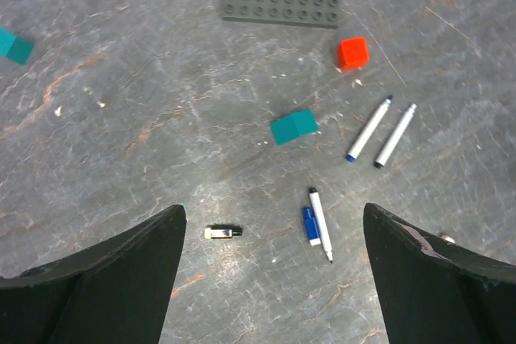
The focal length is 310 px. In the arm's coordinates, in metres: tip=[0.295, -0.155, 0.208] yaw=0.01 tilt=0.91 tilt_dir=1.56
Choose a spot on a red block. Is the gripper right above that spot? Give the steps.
Red block: pixel (353, 56)
Spot straight below the gripper: (269, 194)
Offset right in the image ≈ 0.087 m
Offset up in the image ≈ 0.143 m
Image right, in the arm's axes = (cos(yaw), sin(yaw)) = (cos(0.01), sin(0.01)) = (1.000, 0.010)
Image up, in the arm's axes = (-sin(yaw), cos(yaw)) = (-0.010, 1.000)
Move = offset right × image right + offset up × image up = 0.087 × (1.000, 0.010) + 0.143 × (-0.010, 1.000) = (0.086, 0.144) m
Target = tip + move = (0.295, -0.155) + (0.086, 0.144) = (0.381, -0.011) m
Length of the move = √(0.086² + 0.144²) = 0.168 m
Lined up (within 0.02 m)? 0.168 ≥ 0.02, so no
